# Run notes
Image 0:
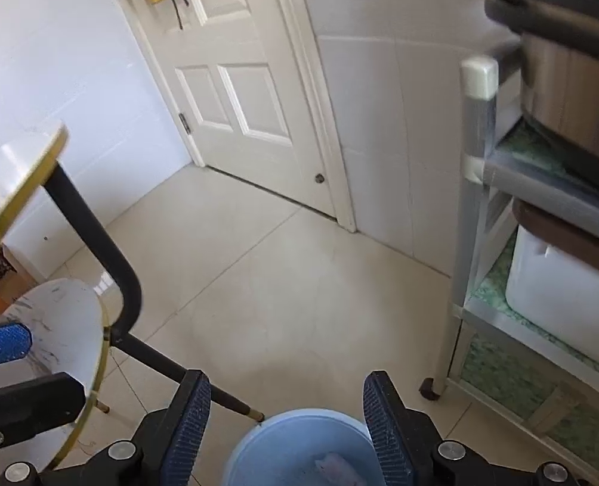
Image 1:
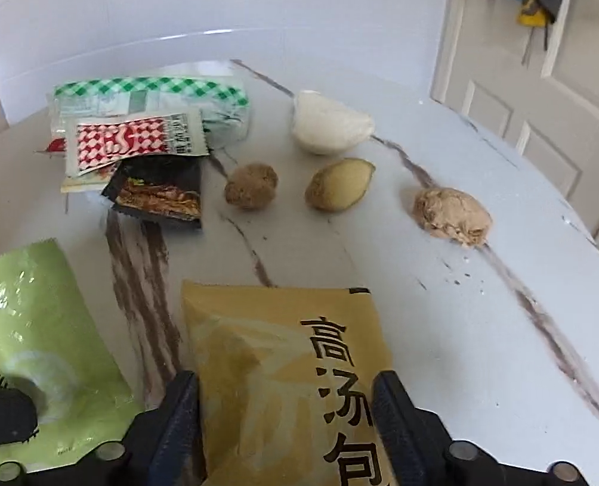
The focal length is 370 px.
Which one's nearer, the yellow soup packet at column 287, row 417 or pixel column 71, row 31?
The yellow soup packet at column 287, row 417.
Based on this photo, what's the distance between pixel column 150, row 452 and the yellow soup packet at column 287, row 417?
Roughly 0.043 m.
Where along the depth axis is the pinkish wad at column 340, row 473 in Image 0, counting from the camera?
Roughly 0.567 m.
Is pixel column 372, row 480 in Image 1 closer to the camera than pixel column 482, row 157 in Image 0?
Yes.
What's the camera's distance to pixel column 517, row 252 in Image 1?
Roughly 0.177 m.
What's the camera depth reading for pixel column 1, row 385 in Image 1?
Roughly 0.077 m.
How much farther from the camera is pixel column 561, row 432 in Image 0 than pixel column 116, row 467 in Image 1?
0.359 m.
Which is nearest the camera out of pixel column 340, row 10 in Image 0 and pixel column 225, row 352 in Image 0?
Pixel column 340, row 10 in Image 0.
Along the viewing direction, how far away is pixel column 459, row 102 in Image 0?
Roughly 0.584 m.
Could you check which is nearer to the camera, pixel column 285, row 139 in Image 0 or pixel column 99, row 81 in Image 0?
Pixel column 285, row 139 in Image 0.
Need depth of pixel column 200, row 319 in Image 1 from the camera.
Roughly 0.125 m.
